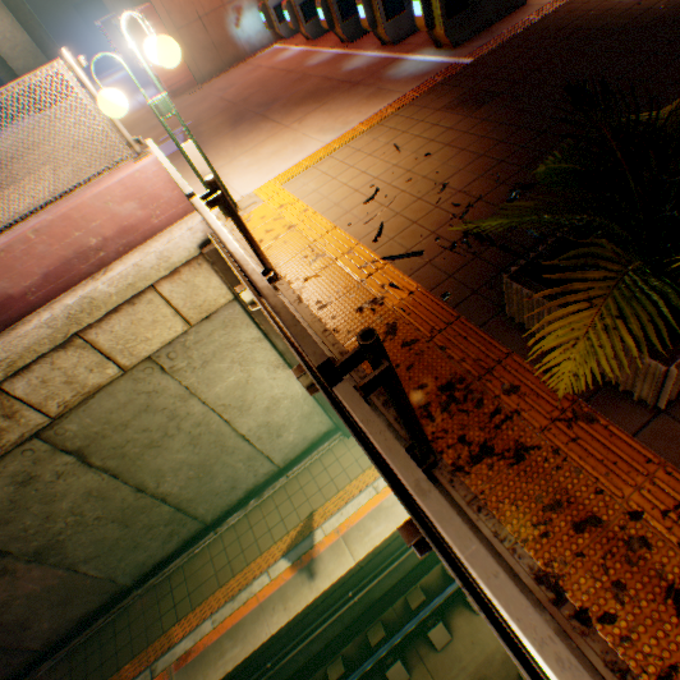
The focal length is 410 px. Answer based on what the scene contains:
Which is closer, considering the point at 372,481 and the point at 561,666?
the point at 561,666

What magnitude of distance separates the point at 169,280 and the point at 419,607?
7.74m

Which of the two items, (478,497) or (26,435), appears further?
(26,435)

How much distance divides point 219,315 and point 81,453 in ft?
10.5

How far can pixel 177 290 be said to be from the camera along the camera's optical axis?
20.5 ft

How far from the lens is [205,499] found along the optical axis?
9174 mm

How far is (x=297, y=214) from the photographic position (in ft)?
16.2

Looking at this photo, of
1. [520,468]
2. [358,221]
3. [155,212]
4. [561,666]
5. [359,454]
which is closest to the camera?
[561,666]

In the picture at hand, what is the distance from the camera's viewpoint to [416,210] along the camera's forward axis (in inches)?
162

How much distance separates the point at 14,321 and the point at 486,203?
611cm

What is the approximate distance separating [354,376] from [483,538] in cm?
136

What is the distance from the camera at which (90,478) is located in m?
7.45

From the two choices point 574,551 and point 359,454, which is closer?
point 574,551

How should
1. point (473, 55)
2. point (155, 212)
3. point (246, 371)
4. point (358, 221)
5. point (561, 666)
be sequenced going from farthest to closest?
point (246, 371)
point (473, 55)
point (155, 212)
point (358, 221)
point (561, 666)

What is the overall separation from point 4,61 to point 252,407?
2270 cm

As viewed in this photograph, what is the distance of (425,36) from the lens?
756cm

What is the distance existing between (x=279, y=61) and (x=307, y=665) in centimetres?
1400

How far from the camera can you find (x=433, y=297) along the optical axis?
10.7 feet

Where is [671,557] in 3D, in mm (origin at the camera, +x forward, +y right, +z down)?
(1792, 1472, 961)

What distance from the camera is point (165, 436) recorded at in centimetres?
773

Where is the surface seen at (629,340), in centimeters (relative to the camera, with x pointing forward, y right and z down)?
(161, 118, 0)

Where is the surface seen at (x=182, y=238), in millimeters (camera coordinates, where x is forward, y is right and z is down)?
(5702, -2170, -1419)

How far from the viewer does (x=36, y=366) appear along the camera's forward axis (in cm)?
591
